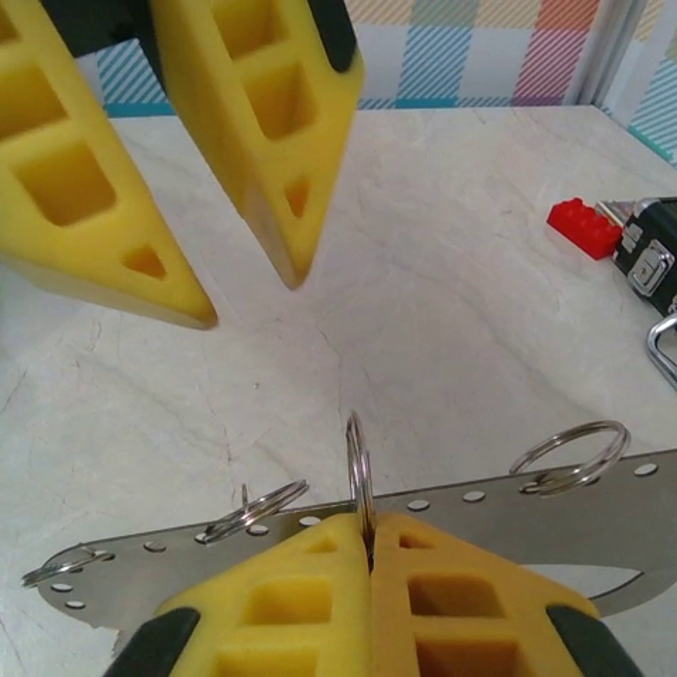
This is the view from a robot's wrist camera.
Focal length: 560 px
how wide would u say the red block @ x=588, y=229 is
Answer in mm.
34 mm

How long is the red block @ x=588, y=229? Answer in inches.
2.5 in

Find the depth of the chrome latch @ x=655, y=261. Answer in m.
0.425 m

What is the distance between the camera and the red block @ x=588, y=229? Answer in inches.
19.3 in

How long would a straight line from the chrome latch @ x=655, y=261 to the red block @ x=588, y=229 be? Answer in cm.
7.9 cm

